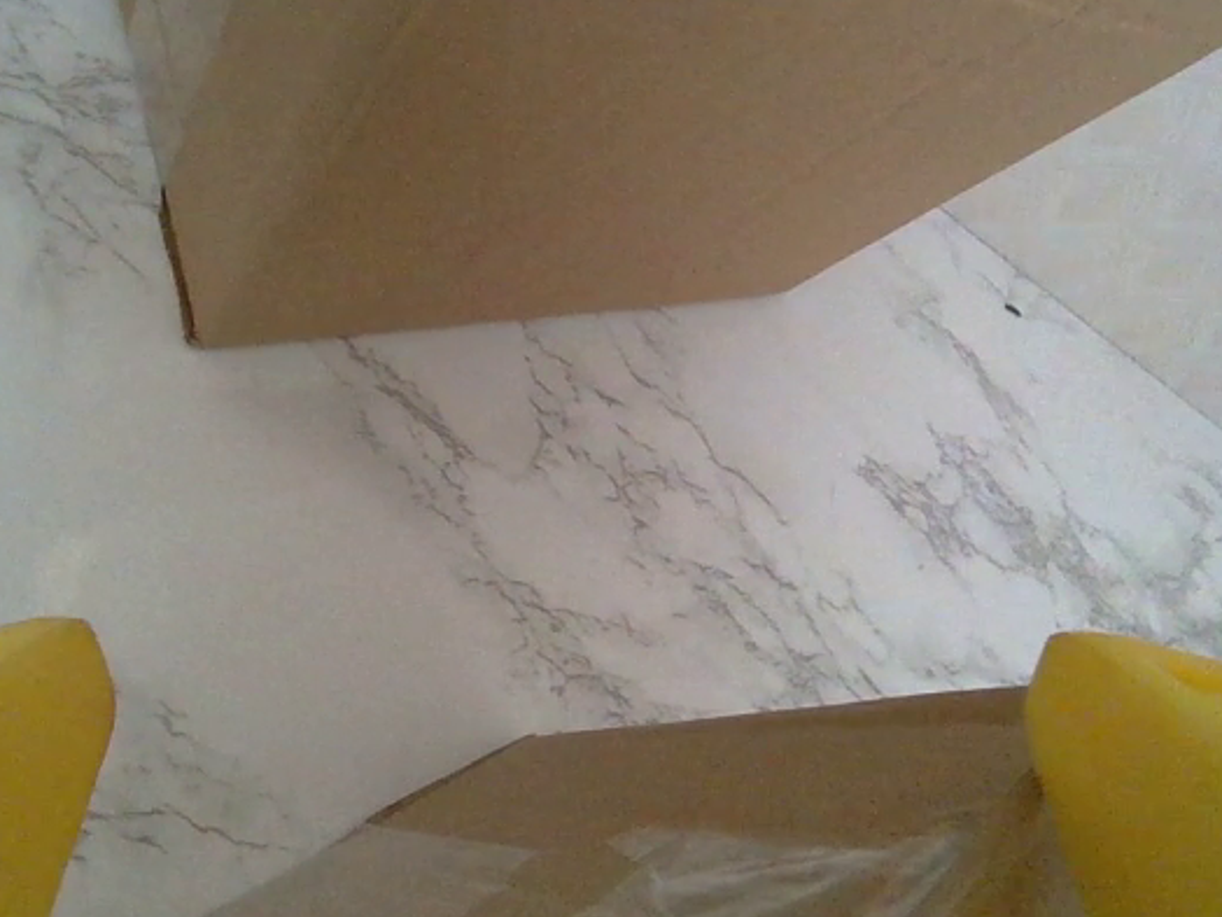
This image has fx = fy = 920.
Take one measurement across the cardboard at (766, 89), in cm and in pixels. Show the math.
Real span ≈ 26.3 cm
Edges: (145, 89), (1141, 89)
Apparent span = 1141 - 145 = 996 px
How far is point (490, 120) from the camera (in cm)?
16.0
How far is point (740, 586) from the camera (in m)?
0.299
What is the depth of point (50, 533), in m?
0.200
